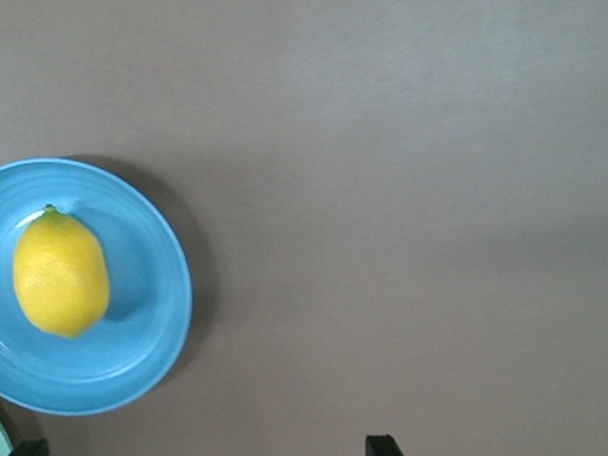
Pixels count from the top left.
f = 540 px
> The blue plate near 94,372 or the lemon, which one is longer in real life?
blue plate
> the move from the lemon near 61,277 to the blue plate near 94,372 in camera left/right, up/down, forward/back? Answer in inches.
right by 0.1, down by 3.0, forward by 2.7
